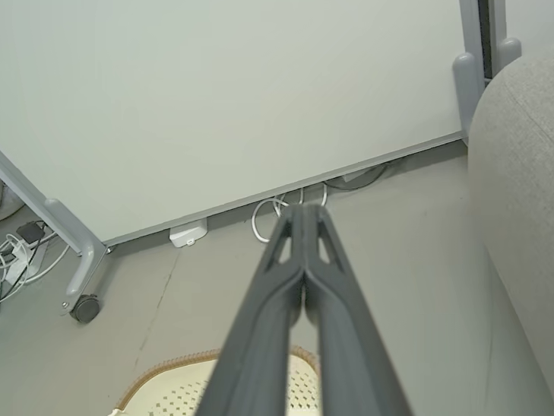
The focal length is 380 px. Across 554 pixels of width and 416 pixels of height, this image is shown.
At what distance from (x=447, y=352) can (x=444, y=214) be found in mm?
279

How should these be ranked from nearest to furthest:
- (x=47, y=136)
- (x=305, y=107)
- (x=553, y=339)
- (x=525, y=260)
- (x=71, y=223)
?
1. (x=553, y=339)
2. (x=525, y=260)
3. (x=305, y=107)
4. (x=47, y=136)
5. (x=71, y=223)

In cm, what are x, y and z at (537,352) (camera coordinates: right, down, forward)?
(25.2, 14.1, 33.9)

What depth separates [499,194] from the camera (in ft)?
1.162

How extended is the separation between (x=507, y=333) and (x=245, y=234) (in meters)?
0.581

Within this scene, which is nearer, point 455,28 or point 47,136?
point 455,28

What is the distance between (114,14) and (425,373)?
750mm

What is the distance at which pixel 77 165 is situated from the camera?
2.761ft

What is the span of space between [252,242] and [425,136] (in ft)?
1.475

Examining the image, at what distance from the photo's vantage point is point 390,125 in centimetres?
73.4

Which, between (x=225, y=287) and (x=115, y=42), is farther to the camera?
(x=225, y=287)

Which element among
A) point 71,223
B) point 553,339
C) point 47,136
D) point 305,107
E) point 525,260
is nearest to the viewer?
point 553,339

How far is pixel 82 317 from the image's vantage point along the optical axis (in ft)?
2.942

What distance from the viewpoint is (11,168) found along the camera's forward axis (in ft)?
2.813

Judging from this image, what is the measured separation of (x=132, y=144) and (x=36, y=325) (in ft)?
1.871

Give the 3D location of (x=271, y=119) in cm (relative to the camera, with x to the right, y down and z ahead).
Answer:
(-1.2, -17.8, 74.0)

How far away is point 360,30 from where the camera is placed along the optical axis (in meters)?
0.619

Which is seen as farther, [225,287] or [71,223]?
[71,223]

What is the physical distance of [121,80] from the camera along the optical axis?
706 mm

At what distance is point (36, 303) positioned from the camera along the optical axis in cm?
106.9

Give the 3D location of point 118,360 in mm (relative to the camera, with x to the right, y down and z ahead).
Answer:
(-320, 308, 780)

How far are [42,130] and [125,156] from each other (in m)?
0.166

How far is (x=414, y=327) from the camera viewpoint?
0.567 meters
